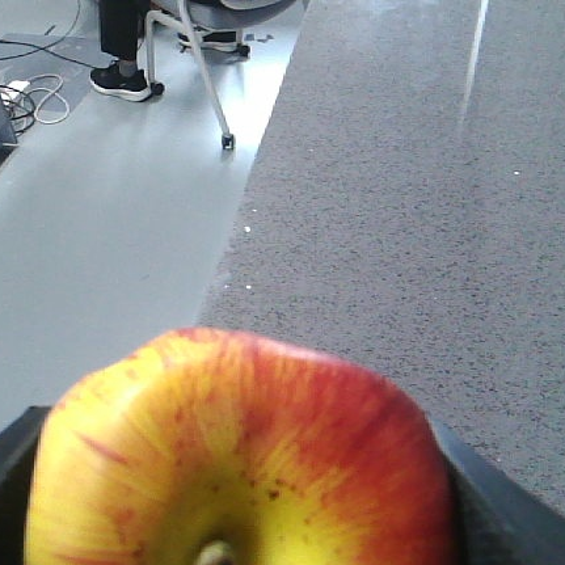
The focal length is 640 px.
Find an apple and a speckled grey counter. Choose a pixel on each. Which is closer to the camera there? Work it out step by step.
Apple: at (241, 484), depth ≈ 9.1 cm
Speckled grey counter: at (471, 195), depth ≈ 70.2 cm
Comparison: 9.1 < 70.2
Closer to the camera: apple
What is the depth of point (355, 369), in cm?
10.0
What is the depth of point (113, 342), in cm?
171.2
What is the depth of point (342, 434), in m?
0.092
